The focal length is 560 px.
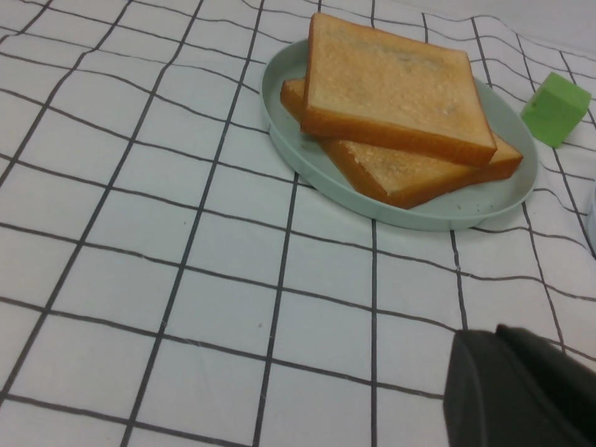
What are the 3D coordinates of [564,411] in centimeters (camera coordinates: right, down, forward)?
(3.9, 2.8, 8.5)

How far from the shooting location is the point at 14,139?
0.287 m

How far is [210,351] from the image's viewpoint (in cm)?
23.3

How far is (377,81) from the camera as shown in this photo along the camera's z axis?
13.66 inches

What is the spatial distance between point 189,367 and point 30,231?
0.323 ft

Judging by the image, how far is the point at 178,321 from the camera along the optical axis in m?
0.239

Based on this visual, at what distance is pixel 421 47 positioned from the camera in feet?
1.285

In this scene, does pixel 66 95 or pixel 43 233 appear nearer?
pixel 43 233

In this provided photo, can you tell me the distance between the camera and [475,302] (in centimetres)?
29.0

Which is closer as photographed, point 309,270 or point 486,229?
point 309,270

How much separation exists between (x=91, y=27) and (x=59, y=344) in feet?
0.811

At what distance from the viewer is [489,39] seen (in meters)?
0.505

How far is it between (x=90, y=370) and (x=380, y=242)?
0.525 feet

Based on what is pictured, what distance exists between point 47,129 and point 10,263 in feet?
0.304

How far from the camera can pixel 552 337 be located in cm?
28.6

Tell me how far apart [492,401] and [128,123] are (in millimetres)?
278

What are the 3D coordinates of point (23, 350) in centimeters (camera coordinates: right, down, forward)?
(-10.5, 4.9, 21.2)

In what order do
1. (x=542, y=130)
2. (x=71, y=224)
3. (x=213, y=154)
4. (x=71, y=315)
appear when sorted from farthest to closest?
(x=542, y=130)
(x=213, y=154)
(x=71, y=224)
(x=71, y=315)

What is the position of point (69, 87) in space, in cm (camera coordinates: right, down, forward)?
(-13.5, -8.0, 32.8)

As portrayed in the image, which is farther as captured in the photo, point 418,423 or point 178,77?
point 178,77

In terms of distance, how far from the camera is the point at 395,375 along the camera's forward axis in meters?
0.248

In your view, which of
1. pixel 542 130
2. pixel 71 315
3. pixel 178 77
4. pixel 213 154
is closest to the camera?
pixel 71 315
